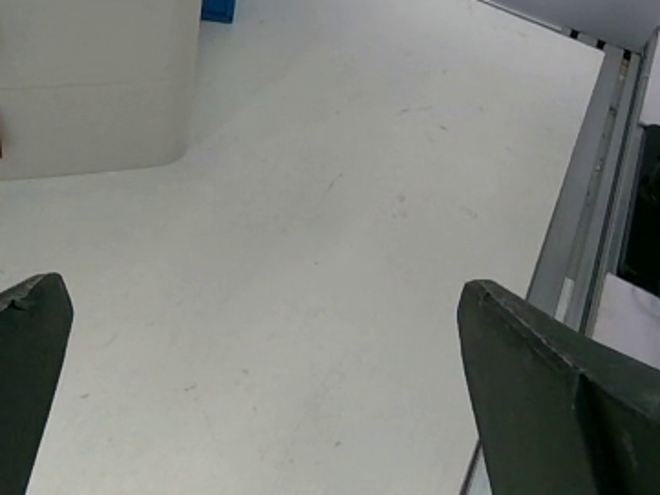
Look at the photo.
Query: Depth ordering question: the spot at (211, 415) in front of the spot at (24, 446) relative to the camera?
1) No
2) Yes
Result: 1
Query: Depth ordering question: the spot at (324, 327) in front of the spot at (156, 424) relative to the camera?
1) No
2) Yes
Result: 1
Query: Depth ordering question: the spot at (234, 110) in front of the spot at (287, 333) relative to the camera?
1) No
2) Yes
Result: 1
